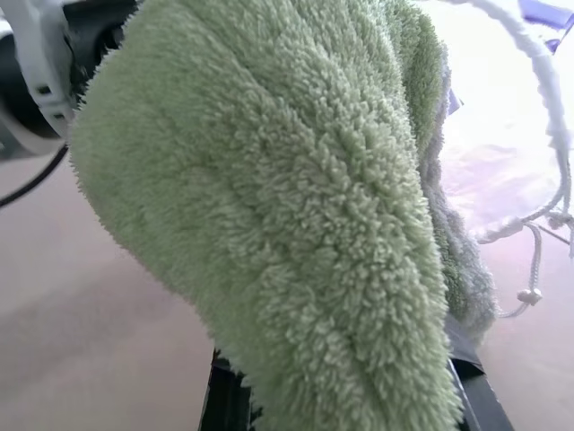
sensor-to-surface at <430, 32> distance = 3 inches
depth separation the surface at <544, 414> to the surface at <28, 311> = 4 inches
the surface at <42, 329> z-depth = 10 inches
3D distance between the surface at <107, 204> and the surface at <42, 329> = 10 inches
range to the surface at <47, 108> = 5 inches
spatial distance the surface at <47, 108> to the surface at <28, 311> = 8 inches
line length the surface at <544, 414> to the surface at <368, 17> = 8 inches
